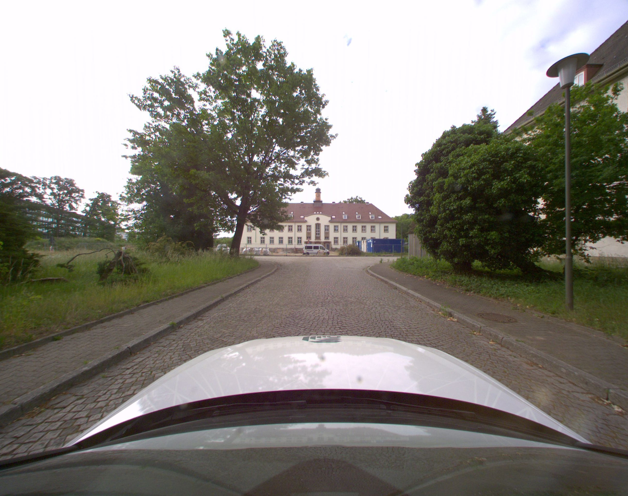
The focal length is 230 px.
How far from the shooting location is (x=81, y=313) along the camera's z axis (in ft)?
15.5

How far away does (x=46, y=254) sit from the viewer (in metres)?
9.48

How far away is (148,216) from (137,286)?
25827mm

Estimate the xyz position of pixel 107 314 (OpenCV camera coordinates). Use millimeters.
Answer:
(-4340, 1377, 4833)

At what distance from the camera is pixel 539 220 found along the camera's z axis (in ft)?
32.0

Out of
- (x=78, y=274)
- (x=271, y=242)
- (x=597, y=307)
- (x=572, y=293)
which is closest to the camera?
(x=597, y=307)

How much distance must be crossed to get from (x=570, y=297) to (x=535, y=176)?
12.6 ft

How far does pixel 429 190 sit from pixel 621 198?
554 centimetres

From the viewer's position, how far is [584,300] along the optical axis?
543 centimetres

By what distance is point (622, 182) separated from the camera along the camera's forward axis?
263 inches

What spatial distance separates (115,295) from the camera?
5900mm

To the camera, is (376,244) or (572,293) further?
(376,244)

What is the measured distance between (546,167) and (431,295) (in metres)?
4.91

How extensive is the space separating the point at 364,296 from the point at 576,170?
7.35 m

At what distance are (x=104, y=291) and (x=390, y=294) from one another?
8141mm

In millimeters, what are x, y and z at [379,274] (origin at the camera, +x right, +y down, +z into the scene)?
(3334, 1515, 12933)

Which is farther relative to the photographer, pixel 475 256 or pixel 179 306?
pixel 475 256

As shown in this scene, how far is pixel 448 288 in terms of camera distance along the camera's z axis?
859cm

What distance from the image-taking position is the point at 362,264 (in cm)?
2122

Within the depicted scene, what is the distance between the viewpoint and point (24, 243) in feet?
30.2

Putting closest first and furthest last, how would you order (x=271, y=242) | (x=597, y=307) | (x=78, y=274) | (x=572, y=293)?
(x=597, y=307) → (x=572, y=293) → (x=78, y=274) → (x=271, y=242)

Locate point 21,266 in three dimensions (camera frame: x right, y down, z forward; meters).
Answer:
(-10.93, 0.70, 8.64)

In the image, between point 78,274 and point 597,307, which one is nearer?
point 597,307
